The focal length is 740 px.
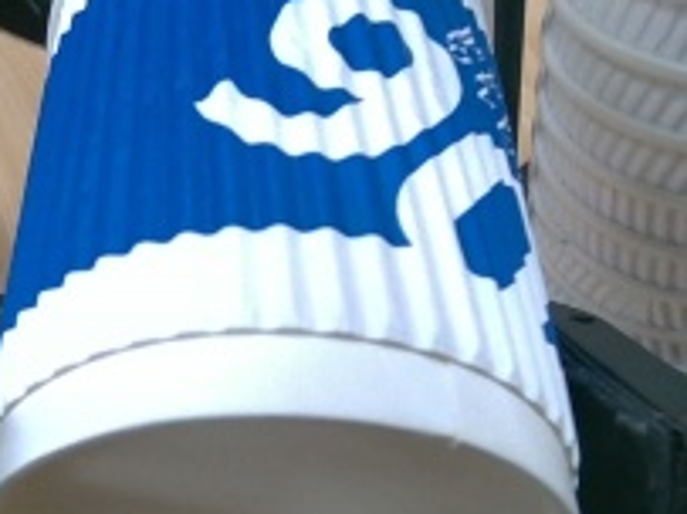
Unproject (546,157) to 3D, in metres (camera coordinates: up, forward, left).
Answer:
(0.023, 0.182, -0.045)

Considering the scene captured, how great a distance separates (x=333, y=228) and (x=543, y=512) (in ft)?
0.104

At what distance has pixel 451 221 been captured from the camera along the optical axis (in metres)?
0.072

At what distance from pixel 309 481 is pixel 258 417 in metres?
0.012

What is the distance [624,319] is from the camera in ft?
0.627

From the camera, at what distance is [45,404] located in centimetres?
5.8

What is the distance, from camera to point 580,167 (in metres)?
0.169

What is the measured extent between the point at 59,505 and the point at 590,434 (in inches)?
2.18

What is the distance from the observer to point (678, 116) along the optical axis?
143 millimetres

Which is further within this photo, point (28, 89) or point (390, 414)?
point (28, 89)

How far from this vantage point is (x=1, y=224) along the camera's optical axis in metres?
0.290

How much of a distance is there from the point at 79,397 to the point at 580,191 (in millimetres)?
140

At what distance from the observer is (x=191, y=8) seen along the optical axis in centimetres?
7.8

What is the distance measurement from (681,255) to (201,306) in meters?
0.134

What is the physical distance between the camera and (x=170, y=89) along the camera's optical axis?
0.235ft

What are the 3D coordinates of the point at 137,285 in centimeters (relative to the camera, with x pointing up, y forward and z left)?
(-0.2, 6.0, 1.7)

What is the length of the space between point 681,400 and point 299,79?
49mm

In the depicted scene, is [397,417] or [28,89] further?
[28,89]

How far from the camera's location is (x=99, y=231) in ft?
0.210

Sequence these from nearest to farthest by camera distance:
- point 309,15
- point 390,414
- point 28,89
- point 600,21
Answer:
point 390,414
point 309,15
point 600,21
point 28,89

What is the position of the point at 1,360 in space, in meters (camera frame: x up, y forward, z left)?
(-0.010, 0.064, 0.032)

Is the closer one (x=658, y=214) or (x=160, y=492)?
(x=160, y=492)

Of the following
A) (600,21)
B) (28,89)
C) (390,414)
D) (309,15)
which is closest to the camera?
(390,414)
